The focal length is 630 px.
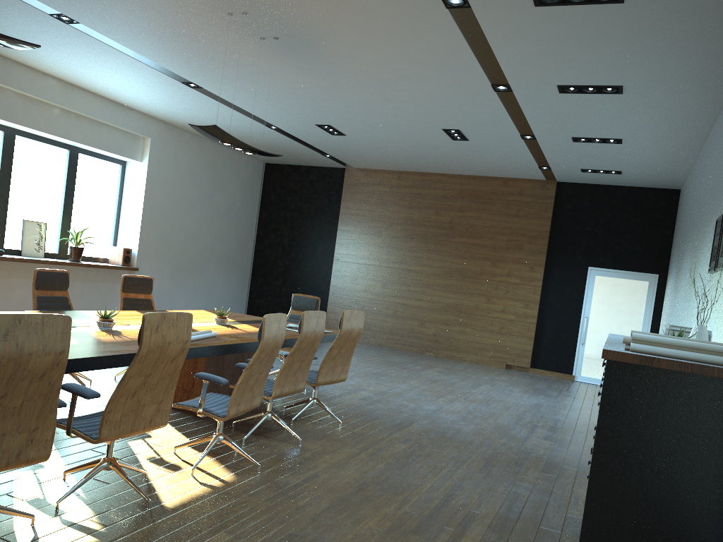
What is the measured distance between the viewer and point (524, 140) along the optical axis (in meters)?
9.16

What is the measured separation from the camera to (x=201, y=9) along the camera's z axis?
5.82 meters

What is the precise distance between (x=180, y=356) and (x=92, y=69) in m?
6.38

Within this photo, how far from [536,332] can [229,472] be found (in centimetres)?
889

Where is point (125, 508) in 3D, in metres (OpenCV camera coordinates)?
(-1.32, 1.17, 3.50)

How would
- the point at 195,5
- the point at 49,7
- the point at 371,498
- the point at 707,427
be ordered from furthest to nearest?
the point at 49,7, the point at 195,5, the point at 371,498, the point at 707,427

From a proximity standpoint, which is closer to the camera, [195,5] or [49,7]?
[195,5]

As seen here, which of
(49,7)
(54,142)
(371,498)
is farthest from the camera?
(54,142)

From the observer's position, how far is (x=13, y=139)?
9.16 m

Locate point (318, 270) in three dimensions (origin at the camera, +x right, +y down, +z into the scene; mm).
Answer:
(-964, -650, 13889)

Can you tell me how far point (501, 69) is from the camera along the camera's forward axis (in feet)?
20.8

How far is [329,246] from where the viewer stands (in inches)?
543

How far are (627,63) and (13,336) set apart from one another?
553 cm

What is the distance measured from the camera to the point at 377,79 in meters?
7.19

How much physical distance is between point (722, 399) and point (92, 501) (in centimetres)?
352

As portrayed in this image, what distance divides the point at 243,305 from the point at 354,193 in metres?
3.69

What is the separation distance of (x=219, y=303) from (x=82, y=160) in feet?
14.0

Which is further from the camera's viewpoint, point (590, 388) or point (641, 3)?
point (590, 388)

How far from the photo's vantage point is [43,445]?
9.66 feet

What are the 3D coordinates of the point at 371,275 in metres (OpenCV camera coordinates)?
(0.20, -0.52, 13.29)

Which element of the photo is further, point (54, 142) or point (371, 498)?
point (54, 142)

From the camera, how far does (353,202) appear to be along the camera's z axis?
1347 cm

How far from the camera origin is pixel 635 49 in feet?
17.8
